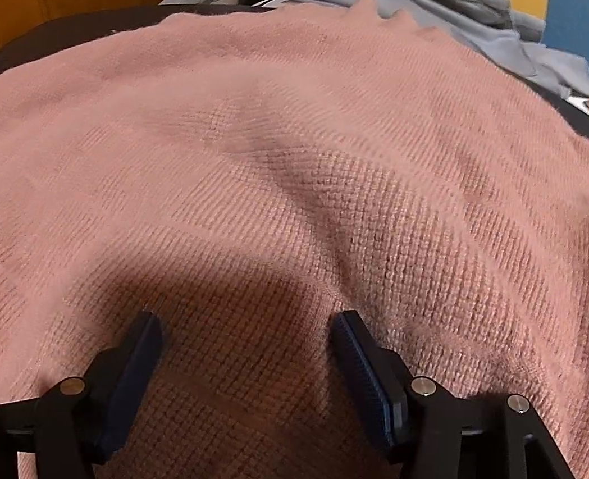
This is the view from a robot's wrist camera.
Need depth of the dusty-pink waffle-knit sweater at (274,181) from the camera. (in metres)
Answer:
about 0.153 m
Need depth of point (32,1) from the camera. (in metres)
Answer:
about 0.603 m
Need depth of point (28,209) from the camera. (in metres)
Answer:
about 0.144 m
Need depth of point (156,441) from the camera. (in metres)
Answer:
about 0.087 m
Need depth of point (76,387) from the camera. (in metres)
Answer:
about 0.064 m
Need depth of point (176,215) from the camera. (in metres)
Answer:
about 0.138 m
